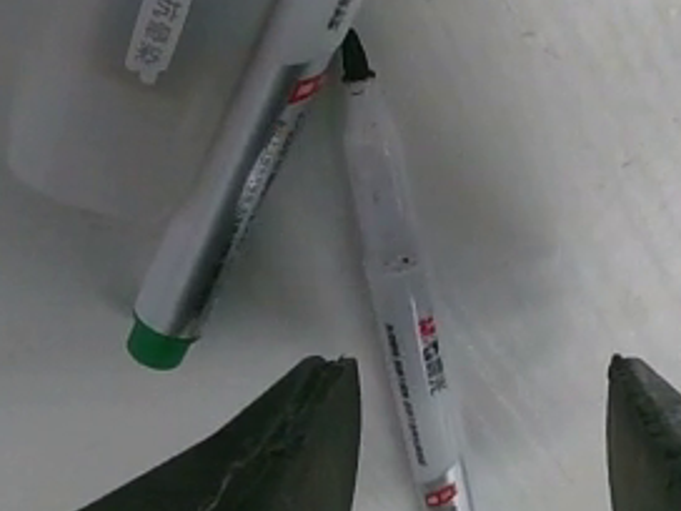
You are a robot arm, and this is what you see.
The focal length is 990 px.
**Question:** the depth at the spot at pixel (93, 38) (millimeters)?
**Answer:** 119 millimeters.

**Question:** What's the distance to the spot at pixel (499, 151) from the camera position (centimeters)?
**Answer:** 14.5 centimeters.

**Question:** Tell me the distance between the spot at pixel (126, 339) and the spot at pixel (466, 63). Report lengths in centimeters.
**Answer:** 6.8 centimeters.

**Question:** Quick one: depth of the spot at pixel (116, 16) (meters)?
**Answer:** 0.118 meters.

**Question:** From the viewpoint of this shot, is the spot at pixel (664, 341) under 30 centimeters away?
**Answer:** Yes.

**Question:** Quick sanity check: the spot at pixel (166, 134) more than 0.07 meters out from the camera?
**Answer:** Yes.

